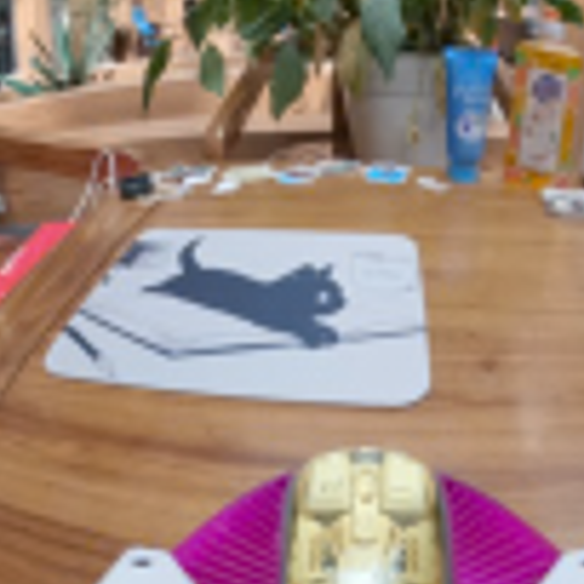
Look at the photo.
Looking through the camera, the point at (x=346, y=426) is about 0.26 m away.
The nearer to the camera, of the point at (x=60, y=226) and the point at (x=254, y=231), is the point at (x=254, y=231).
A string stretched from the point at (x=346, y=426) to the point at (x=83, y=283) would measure 0.27 m.
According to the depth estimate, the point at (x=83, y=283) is 0.41 m from the camera.
